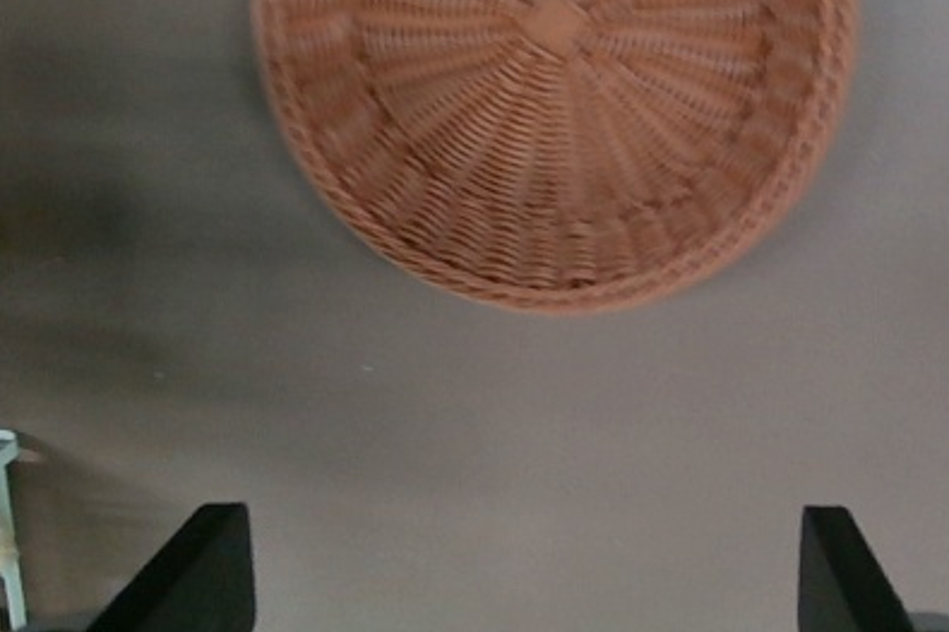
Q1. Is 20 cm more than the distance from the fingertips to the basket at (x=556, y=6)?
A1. nope

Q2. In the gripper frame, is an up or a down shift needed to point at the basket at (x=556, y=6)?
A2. up

